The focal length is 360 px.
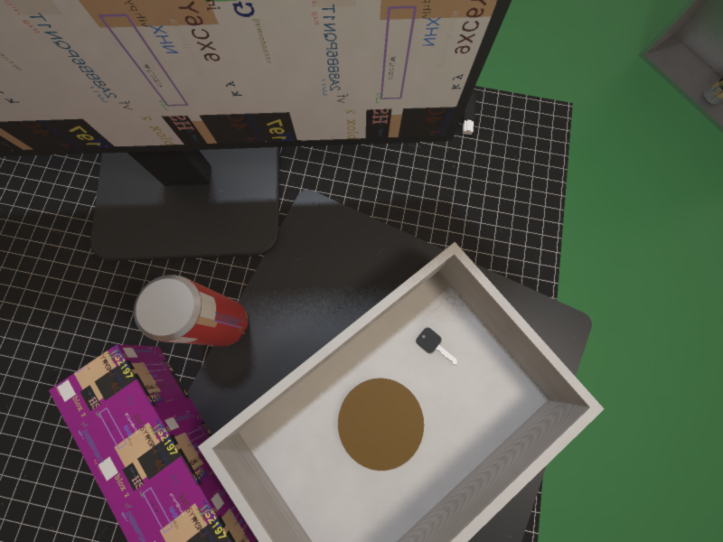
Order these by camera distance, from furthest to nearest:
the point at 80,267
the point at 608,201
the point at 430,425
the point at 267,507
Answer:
1. the point at 608,201
2. the point at 80,267
3. the point at 430,425
4. the point at 267,507

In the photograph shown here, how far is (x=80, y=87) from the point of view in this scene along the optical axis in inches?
10.60

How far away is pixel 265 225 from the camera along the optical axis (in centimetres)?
43.3

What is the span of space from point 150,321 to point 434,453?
0.302 metres

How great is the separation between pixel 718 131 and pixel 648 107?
0.791 feet

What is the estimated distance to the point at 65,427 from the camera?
38.9 cm

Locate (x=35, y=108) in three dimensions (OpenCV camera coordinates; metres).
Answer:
(-0.259, -0.129, 0.289)

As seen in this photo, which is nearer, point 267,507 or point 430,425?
point 267,507

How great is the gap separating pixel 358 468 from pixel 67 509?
0.981 ft

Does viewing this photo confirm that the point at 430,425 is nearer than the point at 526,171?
Yes

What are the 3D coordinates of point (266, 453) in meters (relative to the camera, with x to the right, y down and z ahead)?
(-0.100, 0.191, 0.382)

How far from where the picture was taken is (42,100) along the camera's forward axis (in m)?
0.281

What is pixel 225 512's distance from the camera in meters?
0.320

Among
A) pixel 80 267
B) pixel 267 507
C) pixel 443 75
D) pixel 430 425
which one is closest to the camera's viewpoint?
pixel 443 75

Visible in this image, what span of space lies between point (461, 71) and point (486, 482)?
355 mm

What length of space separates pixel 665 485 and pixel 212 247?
1.305 metres

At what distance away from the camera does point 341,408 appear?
1.275 ft

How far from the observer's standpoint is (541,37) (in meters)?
1.335

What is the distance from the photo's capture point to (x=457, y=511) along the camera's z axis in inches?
13.07

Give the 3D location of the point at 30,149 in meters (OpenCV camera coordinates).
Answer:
(-0.311, -0.114, 0.342)

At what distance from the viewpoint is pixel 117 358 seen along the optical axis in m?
0.334

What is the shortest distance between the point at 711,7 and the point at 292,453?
1.817m

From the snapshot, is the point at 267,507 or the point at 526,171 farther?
the point at 526,171
